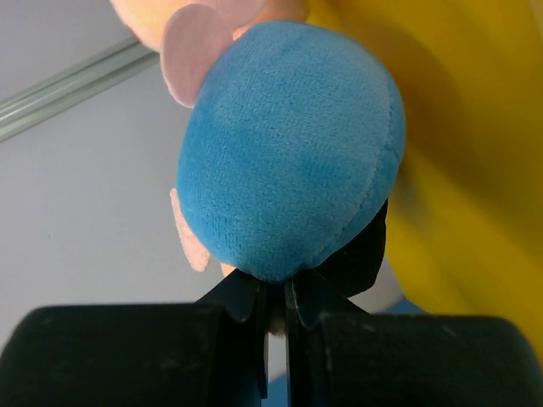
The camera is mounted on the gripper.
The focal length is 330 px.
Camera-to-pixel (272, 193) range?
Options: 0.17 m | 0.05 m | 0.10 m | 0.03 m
0.10 m
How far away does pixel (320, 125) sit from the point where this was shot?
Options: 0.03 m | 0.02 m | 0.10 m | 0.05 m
0.10 m
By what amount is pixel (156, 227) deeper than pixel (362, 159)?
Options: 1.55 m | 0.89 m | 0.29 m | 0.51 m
0.29 m
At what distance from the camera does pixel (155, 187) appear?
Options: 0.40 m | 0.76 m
0.40 m
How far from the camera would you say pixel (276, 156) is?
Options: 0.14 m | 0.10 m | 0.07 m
0.10 m
